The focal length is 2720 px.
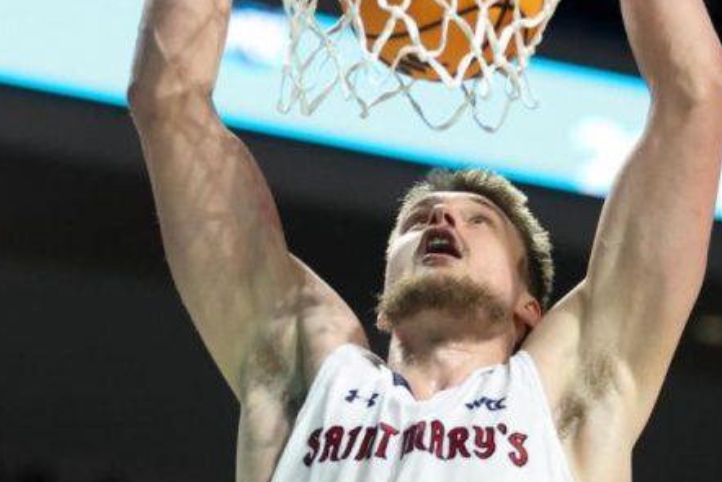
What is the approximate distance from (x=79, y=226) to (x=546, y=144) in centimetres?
290

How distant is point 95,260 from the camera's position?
57.5 ft

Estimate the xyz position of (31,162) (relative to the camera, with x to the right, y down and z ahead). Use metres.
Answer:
(-1.78, -0.42, 14.70)

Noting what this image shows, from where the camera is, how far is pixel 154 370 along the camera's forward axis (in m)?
18.7

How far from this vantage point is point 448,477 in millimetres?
4706

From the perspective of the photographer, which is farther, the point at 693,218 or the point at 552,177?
the point at 552,177

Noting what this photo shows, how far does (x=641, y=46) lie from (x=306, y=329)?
2.66ft

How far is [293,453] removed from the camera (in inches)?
191

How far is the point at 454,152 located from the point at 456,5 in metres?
9.92

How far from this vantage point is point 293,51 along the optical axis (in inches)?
200

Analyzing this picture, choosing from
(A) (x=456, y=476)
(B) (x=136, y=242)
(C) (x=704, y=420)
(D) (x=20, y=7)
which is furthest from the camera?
(C) (x=704, y=420)

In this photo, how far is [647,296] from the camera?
490 cm

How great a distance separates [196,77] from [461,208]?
57cm

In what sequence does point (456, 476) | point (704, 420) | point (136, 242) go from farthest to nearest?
1. point (704, 420)
2. point (136, 242)
3. point (456, 476)

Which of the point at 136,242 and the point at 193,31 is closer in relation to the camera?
the point at 193,31

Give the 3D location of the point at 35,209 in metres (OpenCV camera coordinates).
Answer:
(-1.91, -0.18, 15.91)

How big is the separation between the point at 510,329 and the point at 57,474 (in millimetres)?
13016

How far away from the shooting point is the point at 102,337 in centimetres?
1858

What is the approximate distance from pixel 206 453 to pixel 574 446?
14069mm

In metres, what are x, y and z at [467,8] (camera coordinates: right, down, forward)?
(0.20, -0.43, 5.03)

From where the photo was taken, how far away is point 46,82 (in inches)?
569

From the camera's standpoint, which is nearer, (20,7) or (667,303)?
(667,303)

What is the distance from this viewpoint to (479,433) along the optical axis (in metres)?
4.77
